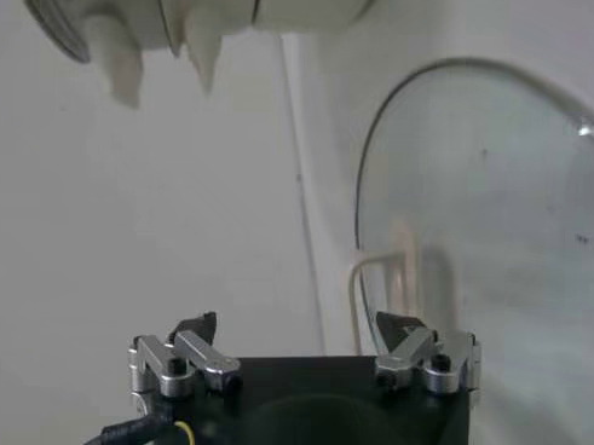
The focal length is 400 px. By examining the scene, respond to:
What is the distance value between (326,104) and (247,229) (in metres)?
0.240

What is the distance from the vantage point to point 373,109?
31.8cm

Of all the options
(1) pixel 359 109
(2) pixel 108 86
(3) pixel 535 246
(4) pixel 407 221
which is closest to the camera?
(3) pixel 535 246

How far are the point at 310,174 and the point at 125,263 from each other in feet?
0.972

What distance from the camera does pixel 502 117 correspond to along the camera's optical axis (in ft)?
0.618

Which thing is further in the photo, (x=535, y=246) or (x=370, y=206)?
(x=370, y=206)

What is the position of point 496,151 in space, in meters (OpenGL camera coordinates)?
(0.096, 0.034, -0.196)

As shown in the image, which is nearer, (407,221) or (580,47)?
(580,47)

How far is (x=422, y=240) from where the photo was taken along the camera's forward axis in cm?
27.7

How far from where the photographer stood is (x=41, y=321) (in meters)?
0.548

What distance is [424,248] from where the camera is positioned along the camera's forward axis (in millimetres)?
277

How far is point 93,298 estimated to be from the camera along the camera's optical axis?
560 millimetres

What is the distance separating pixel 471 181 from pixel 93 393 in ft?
1.958

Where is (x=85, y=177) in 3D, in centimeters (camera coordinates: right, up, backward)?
(-30.1, 6.4, -54.7)

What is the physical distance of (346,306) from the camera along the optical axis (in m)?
0.474

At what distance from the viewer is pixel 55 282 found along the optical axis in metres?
0.548

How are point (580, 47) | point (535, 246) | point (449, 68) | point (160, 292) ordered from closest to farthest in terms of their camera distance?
point (580, 47)
point (535, 246)
point (449, 68)
point (160, 292)

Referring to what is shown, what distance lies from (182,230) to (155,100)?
0.621 feet

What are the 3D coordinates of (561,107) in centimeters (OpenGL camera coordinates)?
(10.2, 4.5, -15.9)

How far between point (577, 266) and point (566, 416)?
0.070 meters

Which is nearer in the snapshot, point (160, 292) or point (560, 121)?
point (560, 121)

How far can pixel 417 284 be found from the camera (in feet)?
0.961
